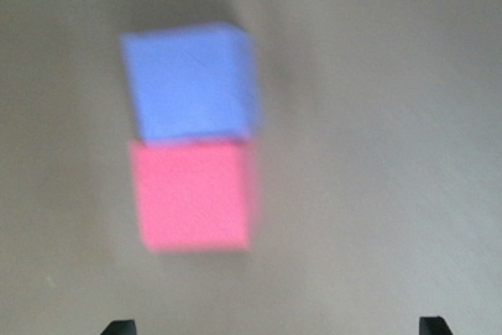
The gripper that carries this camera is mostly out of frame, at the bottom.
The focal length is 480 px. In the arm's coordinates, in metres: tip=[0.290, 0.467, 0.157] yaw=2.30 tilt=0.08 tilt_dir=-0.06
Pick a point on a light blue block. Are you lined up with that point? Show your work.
Light blue block: pixel (191, 76)
Going straight down, the gripper lands at: (306, 195)
Offset right in the picture: about -0.057 m
Offset up in the picture: about 0.082 m
Picture right, in the arm's axes = (cos(yaw), sin(yaw)) = (cos(2.30), sin(2.30)) = (-0.666, 0.746)
Picture up, in the arm's axes = (-sin(yaw), cos(yaw)) = (-0.746, -0.666)
Move = offset right * picture right + offset up * picture up = -0.057 * (-0.666, 0.746) + 0.082 * (-0.746, -0.666) = (-0.023, -0.097) m
Goal = tip + move = (0.290, 0.467) + (-0.023, -0.097) = (0.267, 0.370) m
Length of the move = sqrt((-0.023)^2 + (-0.097)^2) = 0.100 m
Lined up (within 0.02 m)? 0.100 >= 0.02, so no
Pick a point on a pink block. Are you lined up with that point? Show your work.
Pink block: pixel (197, 199)
Going straight down, the gripper lands at: (306, 195)
Offset right in the picture: about -0.057 m
Offset up in the picture: about 0.014 m
Picture right, in the arm's axes = (cos(yaw), sin(yaw)) = (cos(2.30), sin(2.30)) = (-0.666, 0.746)
Picture up, in the arm's axes = (-sin(yaw), cos(yaw)) = (-0.746, -0.666)
Move = offset right * picture right + offset up * picture up = -0.057 * (-0.666, 0.746) + 0.014 * (-0.746, -0.666) = (0.028, -0.052) m
Goal = tip + move = (0.290, 0.467) + (0.028, -0.052) = (0.318, 0.415) m
Length of the move = sqrt(0.028^2 + (-0.052)^2) = 0.059 m
Lined up (within 0.02 m)? 0.059 >= 0.02, so no
